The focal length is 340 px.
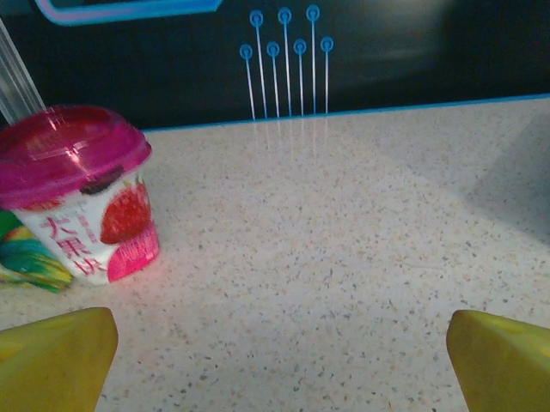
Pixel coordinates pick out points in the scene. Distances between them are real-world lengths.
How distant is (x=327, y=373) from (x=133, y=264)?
159mm

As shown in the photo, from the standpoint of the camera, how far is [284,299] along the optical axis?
9.02 inches

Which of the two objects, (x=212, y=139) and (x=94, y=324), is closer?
(x=94, y=324)

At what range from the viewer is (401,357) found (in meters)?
0.190

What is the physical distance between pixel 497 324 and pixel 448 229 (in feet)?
0.692

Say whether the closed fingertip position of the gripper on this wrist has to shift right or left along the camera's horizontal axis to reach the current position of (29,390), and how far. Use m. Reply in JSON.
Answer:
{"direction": "left", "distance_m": 0.048}

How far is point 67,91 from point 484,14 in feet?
1.921

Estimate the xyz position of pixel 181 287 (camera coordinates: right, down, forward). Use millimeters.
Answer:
(-68, 60, 244)

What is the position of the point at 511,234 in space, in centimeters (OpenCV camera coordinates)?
(18.6, 2.3, 26.0)

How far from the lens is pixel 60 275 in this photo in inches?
9.68

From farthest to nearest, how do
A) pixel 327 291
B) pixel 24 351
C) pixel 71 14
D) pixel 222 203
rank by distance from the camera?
pixel 71 14 → pixel 222 203 → pixel 327 291 → pixel 24 351

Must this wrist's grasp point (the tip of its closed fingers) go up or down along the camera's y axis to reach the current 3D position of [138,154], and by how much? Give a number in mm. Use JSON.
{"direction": "up", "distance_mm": 66}

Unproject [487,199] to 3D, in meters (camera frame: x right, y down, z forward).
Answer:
(0.190, -0.005, 0.297)

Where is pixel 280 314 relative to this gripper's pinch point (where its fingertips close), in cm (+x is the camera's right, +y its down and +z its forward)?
(0.2, 3.7, 12.6)

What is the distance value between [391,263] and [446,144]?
207 millimetres

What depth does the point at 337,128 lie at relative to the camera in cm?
43.6

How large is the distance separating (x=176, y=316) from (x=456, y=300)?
18.6 centimetres

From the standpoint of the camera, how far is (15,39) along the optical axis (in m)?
0.436

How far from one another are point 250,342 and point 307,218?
12.5 centimetres

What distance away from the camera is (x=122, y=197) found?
8.48 inches

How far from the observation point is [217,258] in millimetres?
265

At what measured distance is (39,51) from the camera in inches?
17.56

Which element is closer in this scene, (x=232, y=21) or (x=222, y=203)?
(x=222, y=203)

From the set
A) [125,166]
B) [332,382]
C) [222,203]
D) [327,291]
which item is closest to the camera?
[332,382]

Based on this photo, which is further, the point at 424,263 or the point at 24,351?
the point at 424,263

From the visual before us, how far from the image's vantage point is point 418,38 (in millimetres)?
453

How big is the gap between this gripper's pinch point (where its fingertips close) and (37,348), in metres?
0.056
